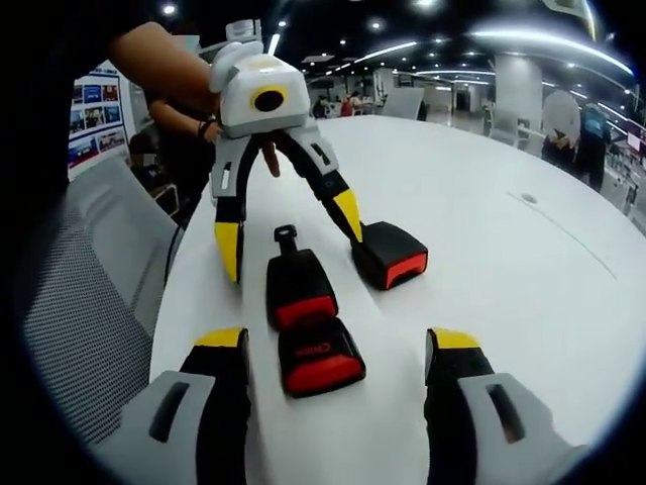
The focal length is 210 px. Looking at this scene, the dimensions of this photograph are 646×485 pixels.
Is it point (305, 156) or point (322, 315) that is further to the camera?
point (305, 156)

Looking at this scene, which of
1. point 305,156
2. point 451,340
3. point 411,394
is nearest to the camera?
point 451,340

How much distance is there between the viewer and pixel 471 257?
0.650 ft

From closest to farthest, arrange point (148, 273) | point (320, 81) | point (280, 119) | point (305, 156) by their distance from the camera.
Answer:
point (280, 119) → point (305, 156) → point (148, 273) → point (320, 81)

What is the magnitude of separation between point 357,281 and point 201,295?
0.567 ft

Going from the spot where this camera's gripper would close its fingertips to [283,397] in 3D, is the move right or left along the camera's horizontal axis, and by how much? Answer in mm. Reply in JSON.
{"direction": "left", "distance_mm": 36}

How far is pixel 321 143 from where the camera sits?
18.1 cm

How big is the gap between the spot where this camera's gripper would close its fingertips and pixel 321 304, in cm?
2.9

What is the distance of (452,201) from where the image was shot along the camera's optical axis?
0.977 feet

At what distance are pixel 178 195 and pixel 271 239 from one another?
167.2cm

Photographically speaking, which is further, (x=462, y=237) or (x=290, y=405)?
(x=462, y=237)

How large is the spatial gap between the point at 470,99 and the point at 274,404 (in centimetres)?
586.9

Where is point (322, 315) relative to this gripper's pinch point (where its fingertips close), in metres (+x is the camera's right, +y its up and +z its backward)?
(-0.009, 0.006, -0.022)

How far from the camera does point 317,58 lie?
4590 millimetres

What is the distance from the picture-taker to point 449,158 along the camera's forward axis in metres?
0.489

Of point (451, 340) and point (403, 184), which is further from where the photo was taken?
point (403, 184)

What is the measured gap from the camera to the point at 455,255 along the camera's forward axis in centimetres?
20.5

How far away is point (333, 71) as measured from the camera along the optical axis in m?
5.073

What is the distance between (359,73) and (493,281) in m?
7.020

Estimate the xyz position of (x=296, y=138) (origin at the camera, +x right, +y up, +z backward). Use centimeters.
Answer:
(-3.0, 8.8, -17.5)

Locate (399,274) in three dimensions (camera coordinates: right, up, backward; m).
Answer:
(0.060, -0.031, -0.175)

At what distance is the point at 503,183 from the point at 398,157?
0.911 ft

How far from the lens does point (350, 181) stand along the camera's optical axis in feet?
1.314

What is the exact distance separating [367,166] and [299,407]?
466mm

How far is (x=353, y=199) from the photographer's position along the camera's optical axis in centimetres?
19.3

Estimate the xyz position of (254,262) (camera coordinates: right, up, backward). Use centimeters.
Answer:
(-8.8, -2.8, -24.0)

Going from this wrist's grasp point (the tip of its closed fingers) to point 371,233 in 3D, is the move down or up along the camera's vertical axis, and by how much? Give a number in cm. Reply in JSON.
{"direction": "up", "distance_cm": 6.6}
